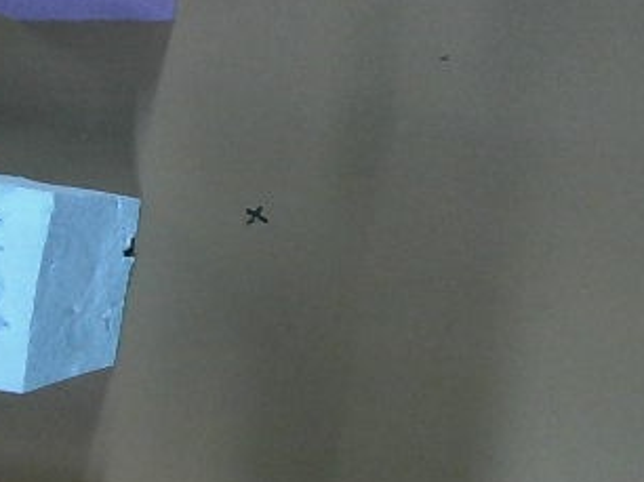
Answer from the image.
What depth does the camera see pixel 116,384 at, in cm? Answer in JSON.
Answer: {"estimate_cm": 35.5}
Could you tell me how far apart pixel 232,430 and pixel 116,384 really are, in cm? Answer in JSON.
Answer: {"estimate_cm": 4.4}
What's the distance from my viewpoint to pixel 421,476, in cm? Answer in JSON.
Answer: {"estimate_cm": 33.2}
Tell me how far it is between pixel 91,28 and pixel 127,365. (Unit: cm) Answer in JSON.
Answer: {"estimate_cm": 11.9}
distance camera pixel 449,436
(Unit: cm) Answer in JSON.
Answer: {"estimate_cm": 33.0}
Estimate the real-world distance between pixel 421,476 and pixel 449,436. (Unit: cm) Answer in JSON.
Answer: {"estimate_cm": 1.7}
